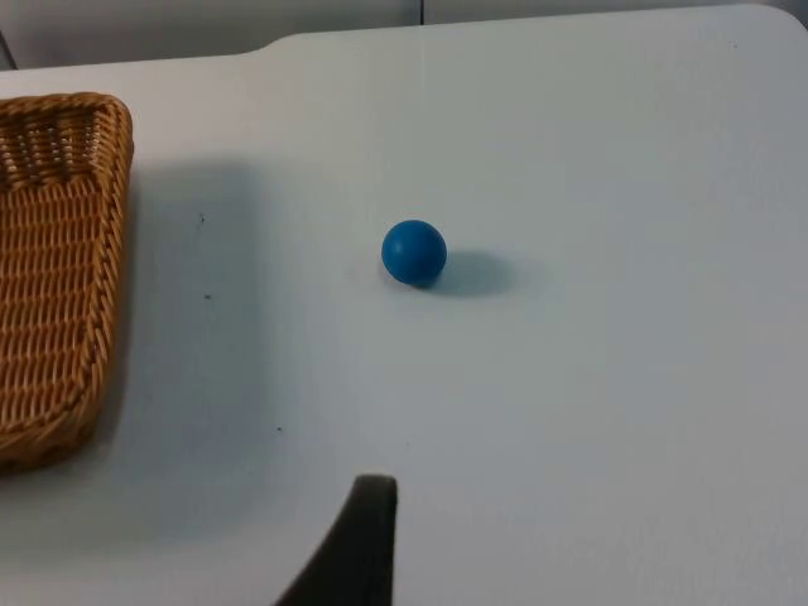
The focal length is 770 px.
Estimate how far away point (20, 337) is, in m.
0.483
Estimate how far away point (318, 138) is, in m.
0.635
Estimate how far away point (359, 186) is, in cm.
59.5
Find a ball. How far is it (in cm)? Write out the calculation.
Position in the image: (414, 250)
Endpoints: (383, 237), (443, 267)
Span in the image = sqrt((443 - 383)^2 + (267 - 237)^2) = 67 px
Actual span ≈ 4.4 cm
Distance from the camera = focal length * actual span / span in the image = 770 * 4.4 / 67 = 50.6 cm
